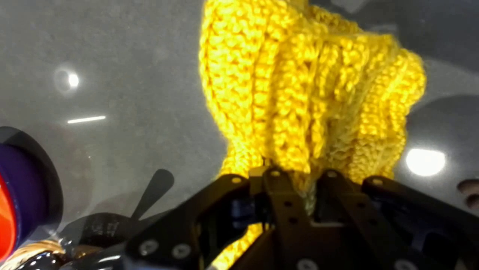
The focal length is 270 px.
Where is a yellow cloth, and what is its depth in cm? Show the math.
Location: (315, 83)
Edge pixels: (200, 61), (403, 145)
Apparent size = sqrt((403 - 200)^2 + (145 - 61)^2) = 220 px
True size ≈ 11.4 cm
Depth = focal length * true size / apparent size = 270 * 11.4 / 220 = 14.0 cm
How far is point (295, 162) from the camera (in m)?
0.13
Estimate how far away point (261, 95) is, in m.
0.13
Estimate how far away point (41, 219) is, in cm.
31.5
